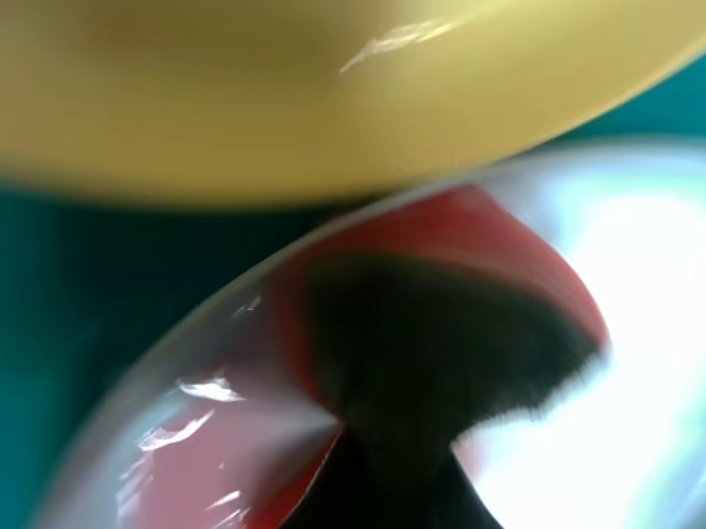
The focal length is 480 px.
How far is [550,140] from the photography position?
0.086 meters

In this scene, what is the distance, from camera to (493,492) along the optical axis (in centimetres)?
12.3

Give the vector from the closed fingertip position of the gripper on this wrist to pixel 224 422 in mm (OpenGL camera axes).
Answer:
(-33, 2, -5)

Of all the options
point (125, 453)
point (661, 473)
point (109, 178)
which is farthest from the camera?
point (661, 473)

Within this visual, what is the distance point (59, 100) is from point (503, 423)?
0.357ft

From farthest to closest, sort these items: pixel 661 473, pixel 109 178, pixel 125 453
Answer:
pixel 661 473 → pixel 125 453 → pixel 109 178

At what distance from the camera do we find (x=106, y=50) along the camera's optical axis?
7.1 cm

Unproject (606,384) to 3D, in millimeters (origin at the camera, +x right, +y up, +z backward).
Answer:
(63, -30, -113)

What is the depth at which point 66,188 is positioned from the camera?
0.078 meters

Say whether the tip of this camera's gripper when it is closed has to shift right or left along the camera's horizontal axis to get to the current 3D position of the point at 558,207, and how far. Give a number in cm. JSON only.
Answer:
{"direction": "right", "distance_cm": 3.4}

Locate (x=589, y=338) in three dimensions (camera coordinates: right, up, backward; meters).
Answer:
(0.054, -0.017, -0.105)

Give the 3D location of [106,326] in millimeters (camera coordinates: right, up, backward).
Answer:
(-44, -11, -88)

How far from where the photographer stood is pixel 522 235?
9.2 centimetres

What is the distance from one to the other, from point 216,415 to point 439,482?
5.2 cm

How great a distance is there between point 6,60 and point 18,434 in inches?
2.65

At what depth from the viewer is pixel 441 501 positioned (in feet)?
0.195

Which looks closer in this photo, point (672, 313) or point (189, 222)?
point (189, 222)

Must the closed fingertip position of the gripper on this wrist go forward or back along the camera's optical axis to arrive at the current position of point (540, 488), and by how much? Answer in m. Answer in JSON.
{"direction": "forward", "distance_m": 0.030}

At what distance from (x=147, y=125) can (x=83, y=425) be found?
60mm

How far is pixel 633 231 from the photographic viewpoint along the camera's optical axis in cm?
9.6

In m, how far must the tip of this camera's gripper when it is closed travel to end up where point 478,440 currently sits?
0.033

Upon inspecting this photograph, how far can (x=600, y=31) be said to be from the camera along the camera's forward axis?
80mm

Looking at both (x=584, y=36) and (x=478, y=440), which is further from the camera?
(x=478, y=440)

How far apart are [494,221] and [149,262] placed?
0.063 metres

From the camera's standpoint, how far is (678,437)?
0.125 meters

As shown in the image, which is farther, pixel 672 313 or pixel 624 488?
pixel 624 488

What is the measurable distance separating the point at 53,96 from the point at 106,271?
28mm
